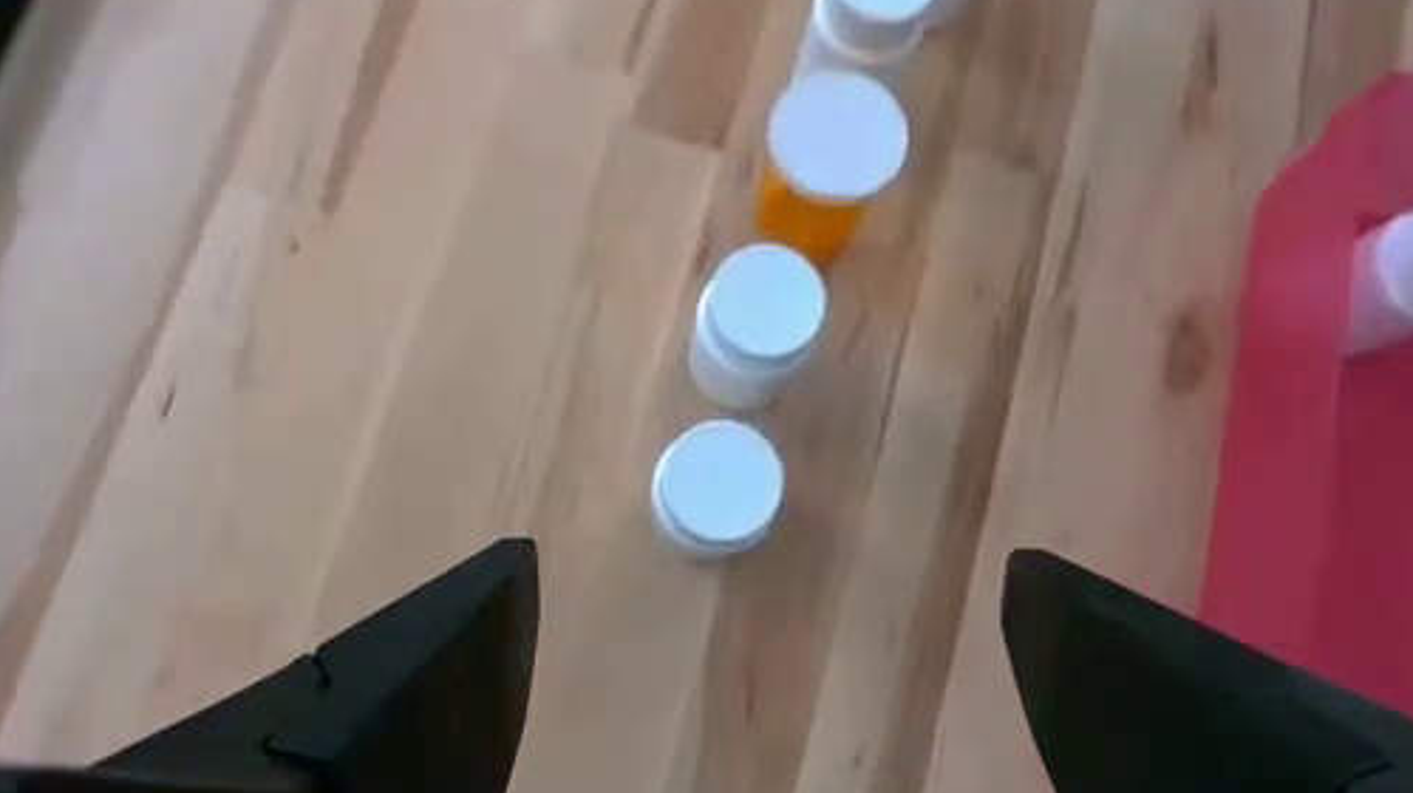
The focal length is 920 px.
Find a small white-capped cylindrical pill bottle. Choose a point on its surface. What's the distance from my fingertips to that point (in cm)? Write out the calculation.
Where the fingertips would meet: pixel (788, 596), depth: about 11.0 cm
Small white-capped cylindrical pill bottle: pixel (717, 474), depth: about 26.8 cm
Ahead = object depth - fingertip depth = 26.8 - 11.0 = 15.8 cm
Right of the fingertips: about -0.6 cm
Down from the fingertips: about -0.8 cm
Straight-line distance = sqrt(ahead^2 + right^2 + down^2) = sqrt(15.8^2 + (-0.6)^2 + (-0.8)^2) = 15.8 cm
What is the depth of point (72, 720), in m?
0.31
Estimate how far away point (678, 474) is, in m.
0.27
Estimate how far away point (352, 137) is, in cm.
35.4
